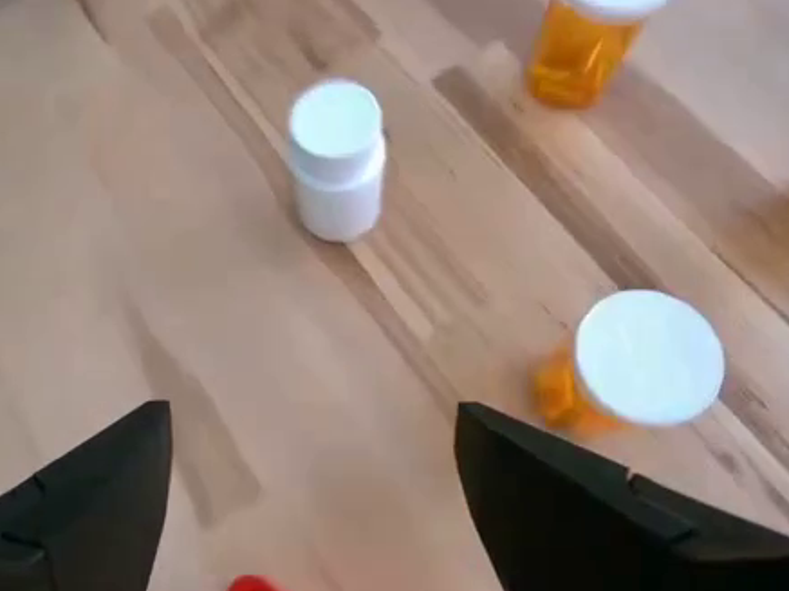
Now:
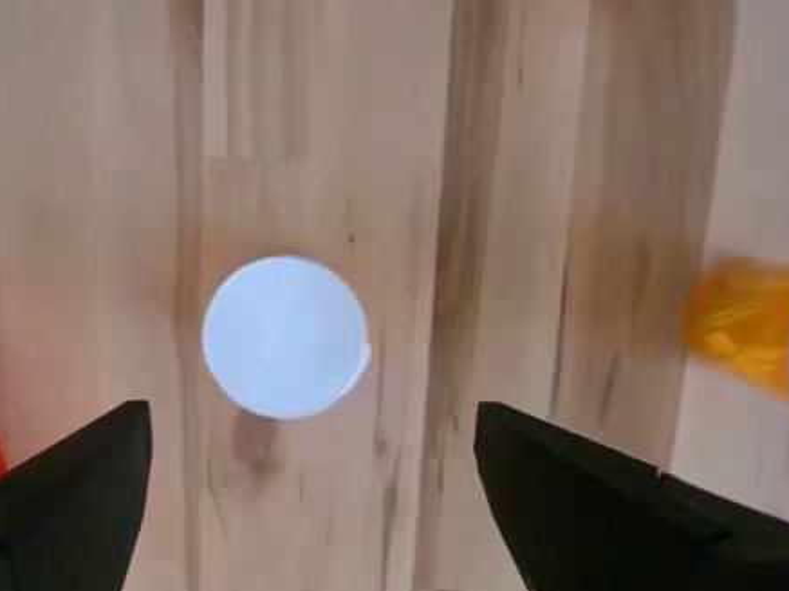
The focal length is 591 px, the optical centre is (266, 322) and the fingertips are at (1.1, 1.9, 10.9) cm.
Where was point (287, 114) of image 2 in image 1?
[456, 278]
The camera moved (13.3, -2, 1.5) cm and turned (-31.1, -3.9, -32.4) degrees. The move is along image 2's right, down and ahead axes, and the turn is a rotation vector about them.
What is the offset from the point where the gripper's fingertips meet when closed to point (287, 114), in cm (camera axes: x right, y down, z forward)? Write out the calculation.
Same point in image 1: (456, 278)
Lens distortion: small
Corrected for the turn = (456, 278) rotated by (31.1, 3.9, 32.4) degrees = (626, 75)
Shift in x = 626 − 287 = 339 px
Pixels from centre = 626 − 266 = 360 px
Depth = (focal length × move right − pixels from centre × move ahead) / shift = (591 × 13.3 − 360 × 1.5) / 339 = (7860.3 − 540) / 339 = 7320.3 / 339 = 21.6 cm
Right of the camera = (x − centre x) × depth / focal length = (287 − 266) × 21.6 / 591 = 0.8 cm
Down from the camera = (y − centre y) × depth / focal length = (114 − 322) × 21.6 / 591 = -7.6 cm
Offset = (right, down, depth) − fingertips = (0.8, -7.6, 21.6) − (1.1, 1.9, 10.9) = (-0.3, -9.5, 10.7) cm
Between the fingers? no
